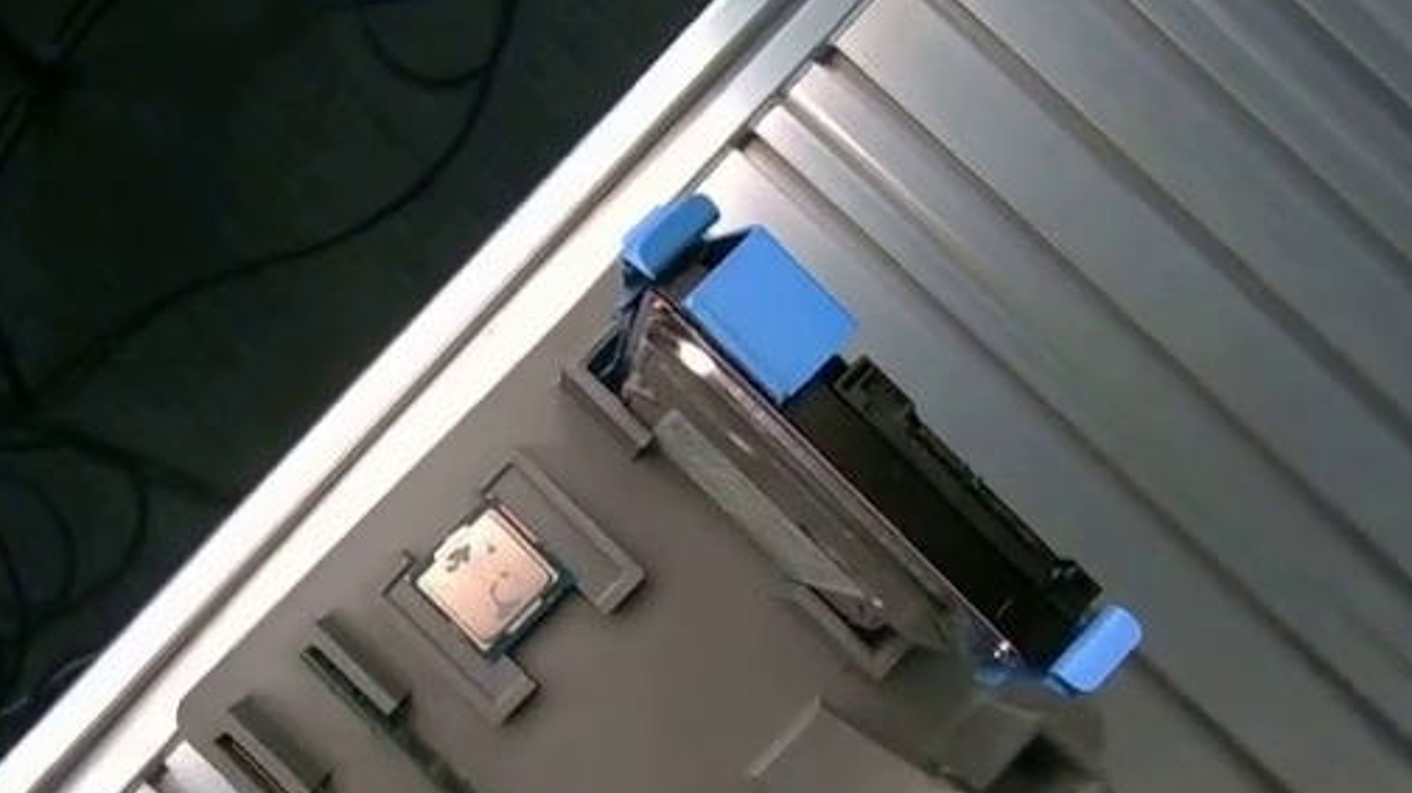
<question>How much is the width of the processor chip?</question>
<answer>0.035 m</answer>
